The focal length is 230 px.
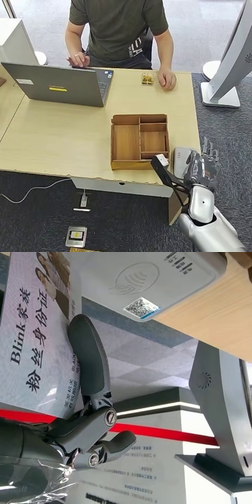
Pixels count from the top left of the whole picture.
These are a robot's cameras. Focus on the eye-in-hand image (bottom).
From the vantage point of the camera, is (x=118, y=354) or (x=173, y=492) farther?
(x=173, y=492)

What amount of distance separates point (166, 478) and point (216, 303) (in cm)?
319.4

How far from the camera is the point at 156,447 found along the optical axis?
3334mm

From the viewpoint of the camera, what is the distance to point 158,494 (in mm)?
3105

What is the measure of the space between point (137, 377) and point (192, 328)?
2.605 metres

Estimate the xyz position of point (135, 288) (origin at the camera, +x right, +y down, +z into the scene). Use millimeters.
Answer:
(6, -65, 167)

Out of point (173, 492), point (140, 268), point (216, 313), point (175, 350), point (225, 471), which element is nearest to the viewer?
point (140, 268)

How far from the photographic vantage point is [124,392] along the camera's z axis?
11.817 feet

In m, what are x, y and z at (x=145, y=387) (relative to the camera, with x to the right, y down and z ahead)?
(0.263, 0.142, 3.342)

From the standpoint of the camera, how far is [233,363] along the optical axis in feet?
4.465

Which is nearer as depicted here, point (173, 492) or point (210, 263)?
point (210, 263)

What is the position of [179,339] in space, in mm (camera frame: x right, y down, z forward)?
(427, -320, 1932)

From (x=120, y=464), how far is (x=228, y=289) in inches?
153.80

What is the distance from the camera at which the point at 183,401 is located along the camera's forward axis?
3.283 metres

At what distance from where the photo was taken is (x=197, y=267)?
152 millimetres

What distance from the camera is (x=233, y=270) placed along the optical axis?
197 mm

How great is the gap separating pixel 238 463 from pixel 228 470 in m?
0.051

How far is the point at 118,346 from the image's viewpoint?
2050mm

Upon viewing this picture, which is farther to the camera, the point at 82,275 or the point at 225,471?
the point at 225,471

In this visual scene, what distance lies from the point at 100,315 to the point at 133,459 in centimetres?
266.7

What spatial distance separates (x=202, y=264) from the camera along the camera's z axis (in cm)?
15.0

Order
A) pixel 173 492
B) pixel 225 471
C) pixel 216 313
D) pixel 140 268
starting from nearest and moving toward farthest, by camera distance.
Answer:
pixel 140 268 → pixel 216 313 → pixel 225 471 → pixel 173 492

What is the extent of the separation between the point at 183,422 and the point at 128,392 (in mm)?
926
